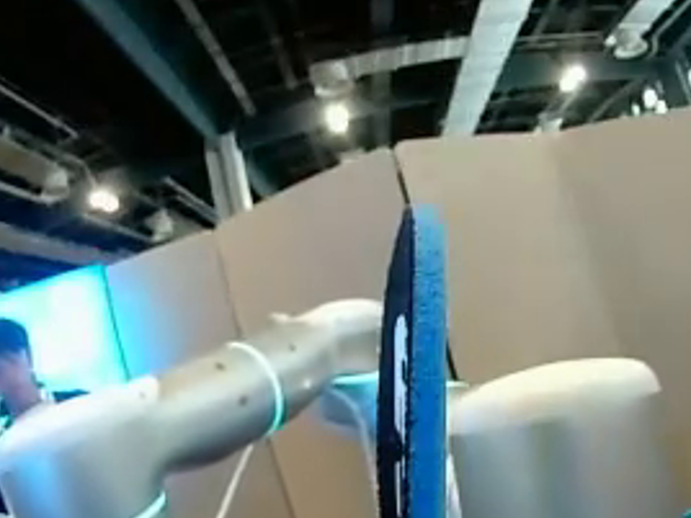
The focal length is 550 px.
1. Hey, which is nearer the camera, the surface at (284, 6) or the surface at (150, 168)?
the surface at (284, 6)
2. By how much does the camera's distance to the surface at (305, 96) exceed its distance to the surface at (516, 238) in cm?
407 cm
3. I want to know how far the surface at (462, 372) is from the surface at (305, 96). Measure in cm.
478 cm
